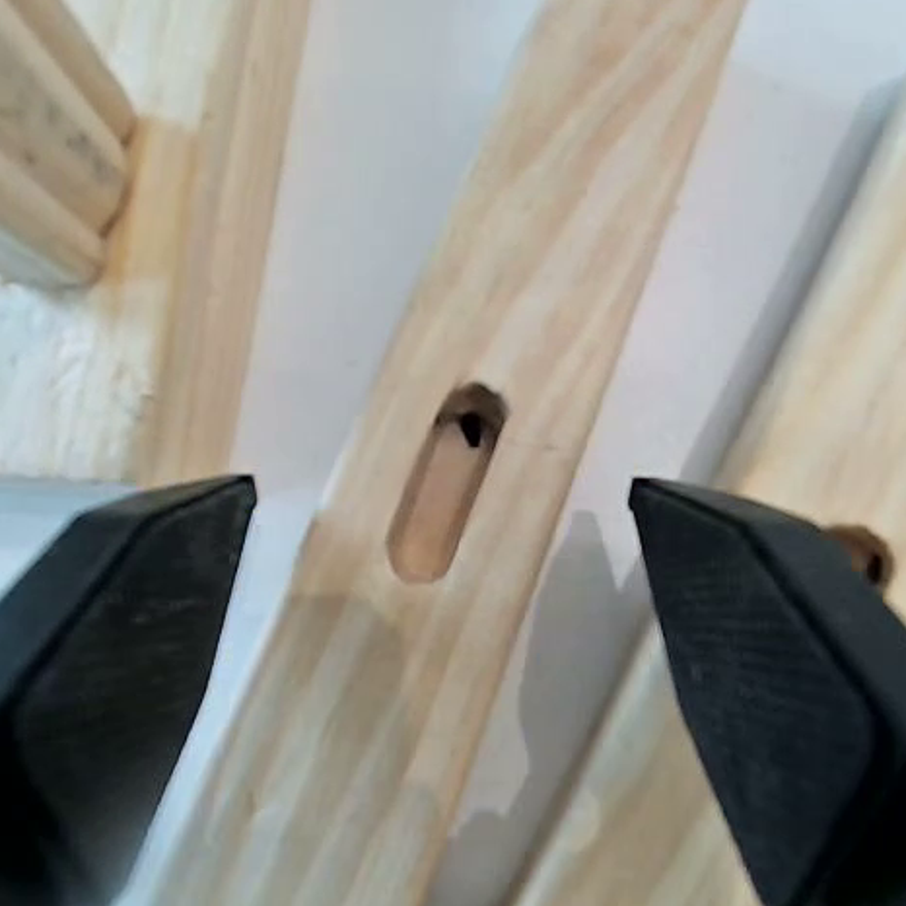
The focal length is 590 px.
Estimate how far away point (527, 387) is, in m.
0.100
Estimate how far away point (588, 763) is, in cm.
10.3
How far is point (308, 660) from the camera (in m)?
0.098
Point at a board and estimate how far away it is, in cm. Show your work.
Pixel: (323, 811)
Edge pixels: (365, 411), (564, 494)
Span in pixels = √((564 − 365)² + (494 − 411)²) = 216 px
True span ≈ 3.7 cm
Distance = focal length × true span / span in pixels = 590 × 3.7 / 216 = 10.1 cm
